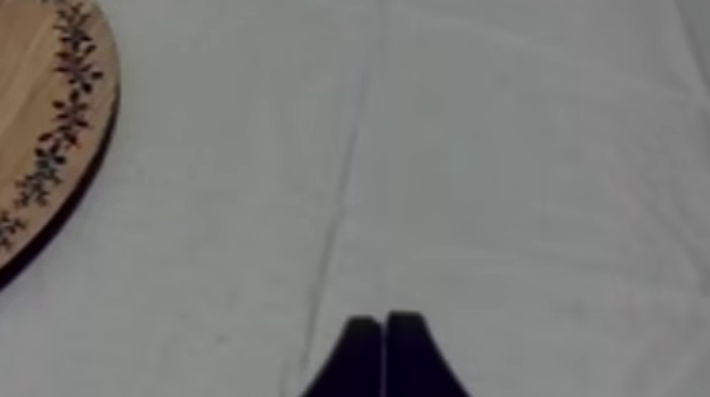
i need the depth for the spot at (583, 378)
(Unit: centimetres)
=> 30.7 centimetres.
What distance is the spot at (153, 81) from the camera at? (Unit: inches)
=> 15.0 inches.
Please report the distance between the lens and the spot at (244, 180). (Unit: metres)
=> 0.347 metres.
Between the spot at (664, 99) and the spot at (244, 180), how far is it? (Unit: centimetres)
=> 27.6 centimetres.
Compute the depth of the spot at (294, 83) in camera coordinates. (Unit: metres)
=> 0.398 metres.
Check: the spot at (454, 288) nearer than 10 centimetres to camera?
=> Nope.
